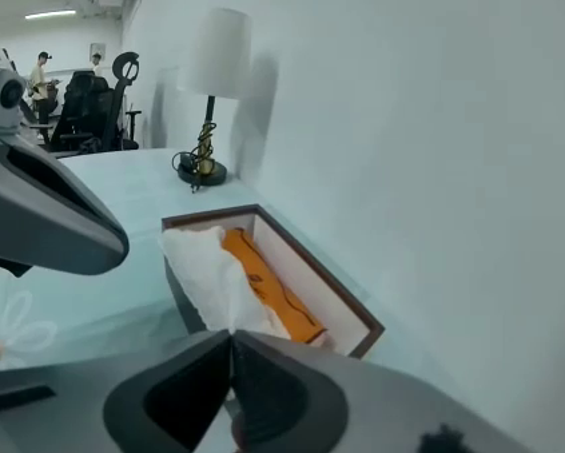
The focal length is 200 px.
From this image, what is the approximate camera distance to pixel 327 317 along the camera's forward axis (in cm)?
19.9

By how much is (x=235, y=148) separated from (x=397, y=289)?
505mm

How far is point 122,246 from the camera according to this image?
3.12 inches

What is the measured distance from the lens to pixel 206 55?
0.295 metres

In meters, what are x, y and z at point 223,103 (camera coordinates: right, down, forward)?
(-0.163, -0.376, 0.540)

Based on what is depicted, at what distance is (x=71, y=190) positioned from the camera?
0.248 feet

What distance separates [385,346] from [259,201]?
379mm

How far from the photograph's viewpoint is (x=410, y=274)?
0.290 m

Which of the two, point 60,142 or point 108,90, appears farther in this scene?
point 108,90

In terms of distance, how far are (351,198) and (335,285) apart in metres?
0.187

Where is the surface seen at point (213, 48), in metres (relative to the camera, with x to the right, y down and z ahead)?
(-0.111, -0.335, 0.290)

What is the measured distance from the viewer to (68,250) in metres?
0.055

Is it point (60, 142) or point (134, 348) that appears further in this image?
point (60, 142)

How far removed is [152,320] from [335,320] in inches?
7.81

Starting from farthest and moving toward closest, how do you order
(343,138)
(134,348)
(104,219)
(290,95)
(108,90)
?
(108,90)
(290,95)
(343,138)
(134,348)
(104,219)

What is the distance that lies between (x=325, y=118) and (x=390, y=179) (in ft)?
0.507

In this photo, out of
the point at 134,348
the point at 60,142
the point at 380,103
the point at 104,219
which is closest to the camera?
the point at 104,219

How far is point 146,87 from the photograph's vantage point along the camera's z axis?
3.982 ft

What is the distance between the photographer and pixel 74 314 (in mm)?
143

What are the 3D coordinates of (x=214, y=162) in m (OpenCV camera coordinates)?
(-0.171, -0.168, 0.487)

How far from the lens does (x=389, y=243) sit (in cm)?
30.8

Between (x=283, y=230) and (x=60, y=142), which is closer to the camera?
(x=283, y=230)

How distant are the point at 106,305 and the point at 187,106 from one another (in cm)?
84.1
